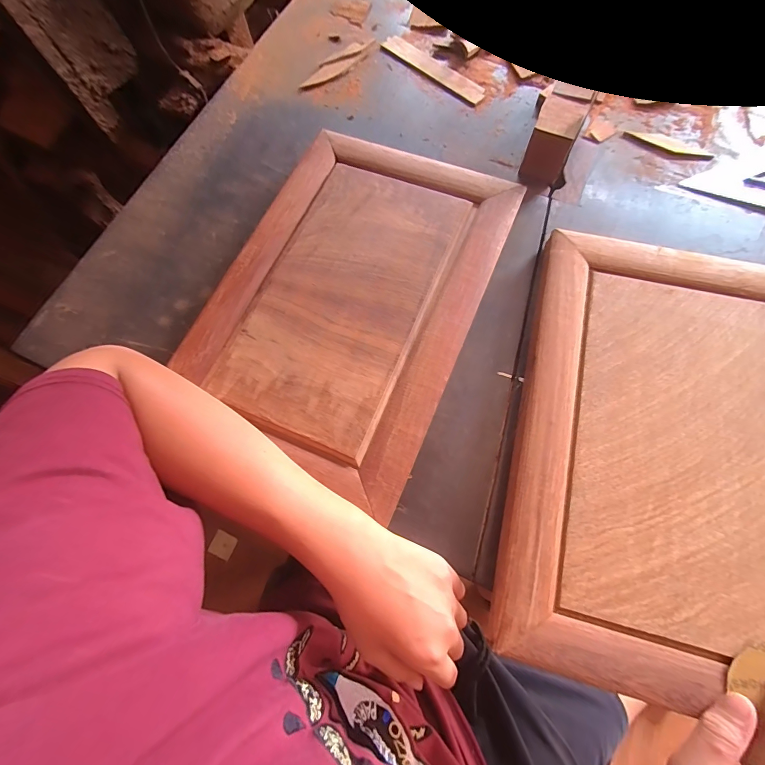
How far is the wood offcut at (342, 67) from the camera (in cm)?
49.7
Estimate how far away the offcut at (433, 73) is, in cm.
48.6
